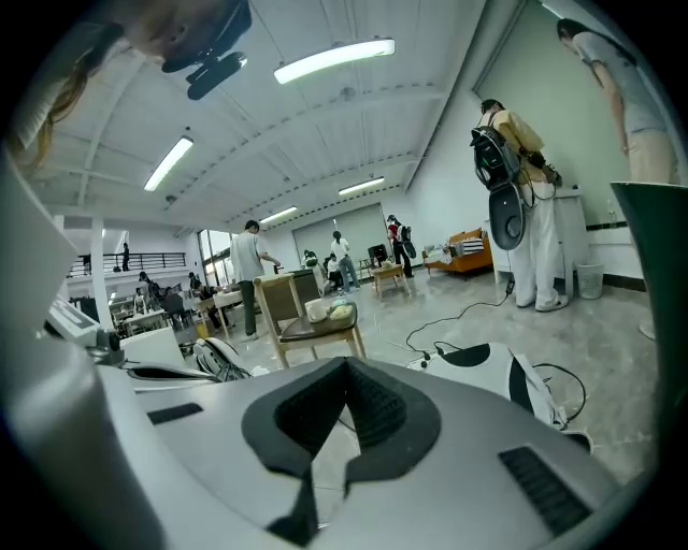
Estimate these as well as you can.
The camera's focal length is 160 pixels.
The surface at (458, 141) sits 1.88 m from the camera.
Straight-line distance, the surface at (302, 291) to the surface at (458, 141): 3.42 m.
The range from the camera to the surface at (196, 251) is 4.11 m.
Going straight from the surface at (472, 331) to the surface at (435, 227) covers 3.63 m.
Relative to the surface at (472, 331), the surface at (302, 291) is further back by 1.17 m.
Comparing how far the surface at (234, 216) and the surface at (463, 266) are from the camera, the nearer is the surface at (463, 266).
